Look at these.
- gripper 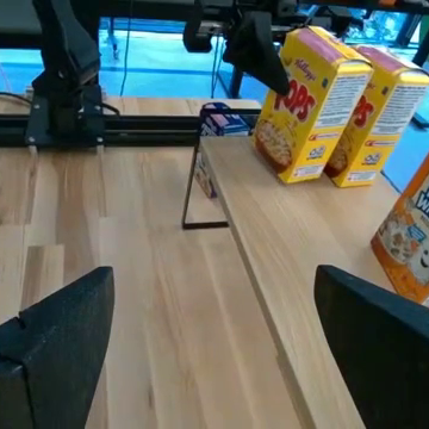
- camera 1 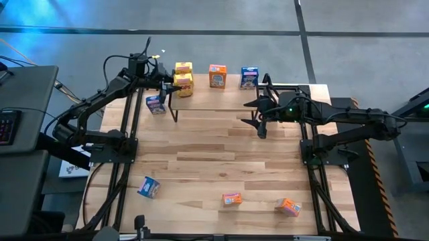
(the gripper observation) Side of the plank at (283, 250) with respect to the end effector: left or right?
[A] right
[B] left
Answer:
[A]
